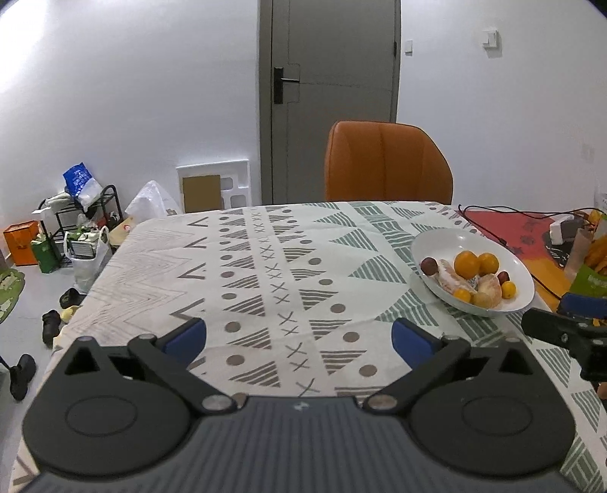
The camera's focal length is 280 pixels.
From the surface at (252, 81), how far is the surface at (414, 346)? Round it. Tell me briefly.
Somewhere around 1.73 m.

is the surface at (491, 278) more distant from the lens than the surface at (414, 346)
yes

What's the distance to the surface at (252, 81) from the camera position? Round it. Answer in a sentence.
The camera is 1.43 m from the surface at (252, 81).

